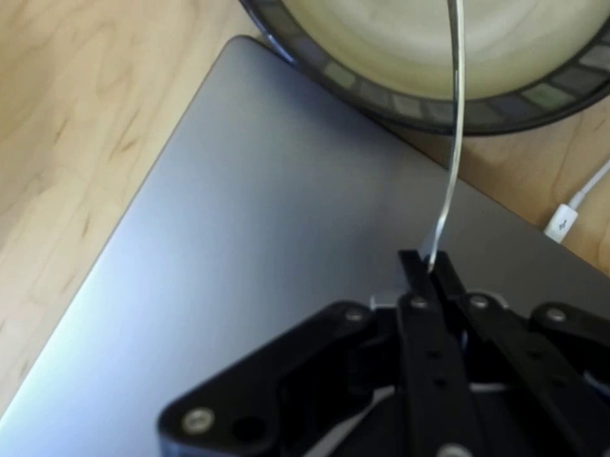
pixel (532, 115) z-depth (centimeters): 18.6
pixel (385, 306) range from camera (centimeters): 13.4
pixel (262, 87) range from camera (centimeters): 20.2
